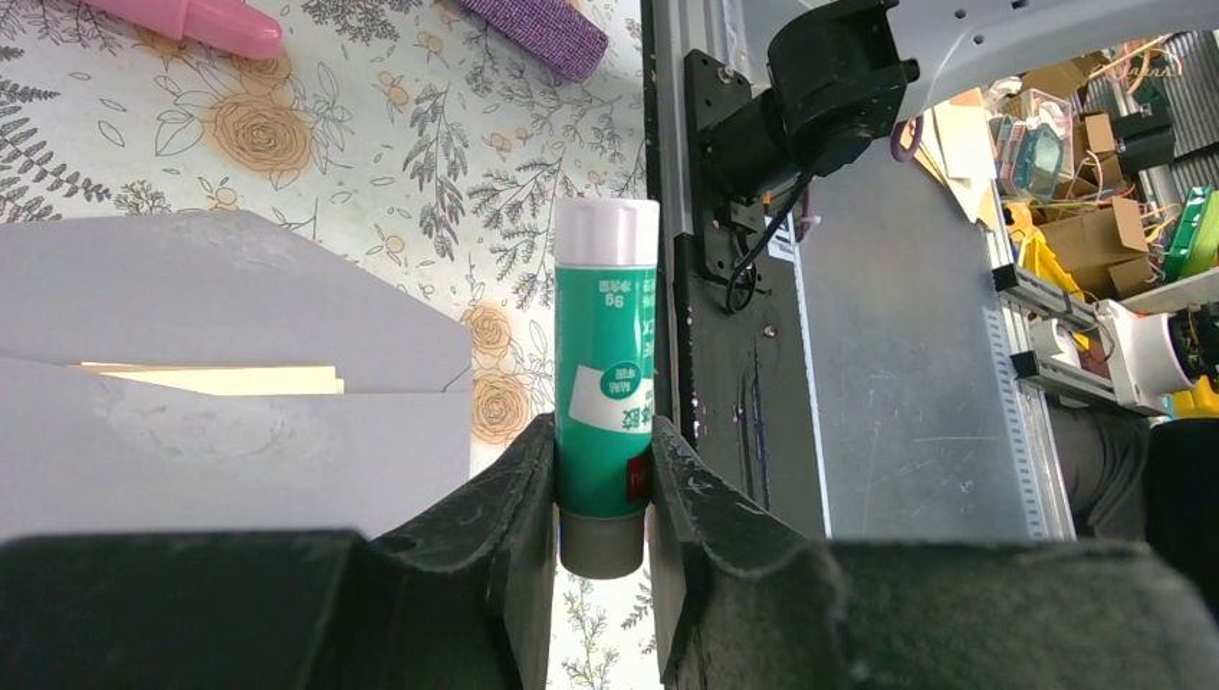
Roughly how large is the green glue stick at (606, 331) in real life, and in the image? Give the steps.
Real size ≈ 7.3 cm
Endpoints: (606, 199), (606, 578)
Size in the image = 578 - 199 = 379 px
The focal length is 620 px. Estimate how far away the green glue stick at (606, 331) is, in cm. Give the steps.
Distance from the camera = focal length × real size / size in the image = 620 × 7.3 / 379 = 11.9 cm
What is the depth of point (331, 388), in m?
0.277
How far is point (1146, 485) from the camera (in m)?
0.931
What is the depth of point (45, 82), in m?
0.248
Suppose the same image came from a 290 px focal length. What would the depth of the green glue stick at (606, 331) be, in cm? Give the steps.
Distance from the camera = focal length × real size / size in the image = 290 × 7.3 / 379 = 5.6 cm
